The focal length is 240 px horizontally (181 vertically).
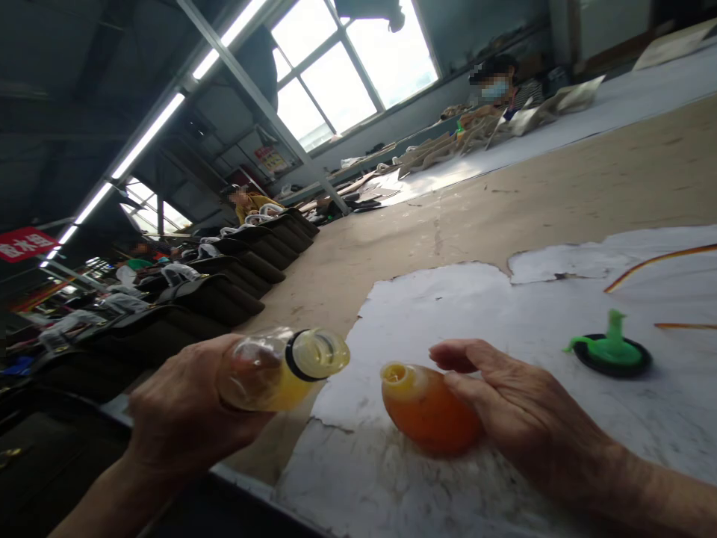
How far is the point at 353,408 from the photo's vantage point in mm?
249

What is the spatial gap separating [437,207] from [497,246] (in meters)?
0.320

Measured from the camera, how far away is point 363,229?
2.521ft

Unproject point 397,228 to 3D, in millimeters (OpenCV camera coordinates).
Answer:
(107, -149, 667)

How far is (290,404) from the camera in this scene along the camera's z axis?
11.24 inches

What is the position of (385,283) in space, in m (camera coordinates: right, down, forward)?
(0.049, 0.036, 0.451)

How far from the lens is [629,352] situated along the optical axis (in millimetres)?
181

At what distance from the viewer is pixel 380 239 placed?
2.146 feet

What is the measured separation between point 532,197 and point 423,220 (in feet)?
0.745

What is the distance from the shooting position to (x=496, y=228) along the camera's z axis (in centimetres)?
45.7

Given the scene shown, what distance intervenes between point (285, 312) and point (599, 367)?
0.474m

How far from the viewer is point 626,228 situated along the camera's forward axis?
1.030 feet

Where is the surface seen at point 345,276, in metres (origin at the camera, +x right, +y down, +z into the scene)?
(-0.029, 0.023, 0.554)

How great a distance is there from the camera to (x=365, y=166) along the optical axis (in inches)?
138.46

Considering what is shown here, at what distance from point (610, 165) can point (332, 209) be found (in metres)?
0.830

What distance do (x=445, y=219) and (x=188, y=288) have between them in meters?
0.617

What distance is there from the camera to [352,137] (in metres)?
4.222
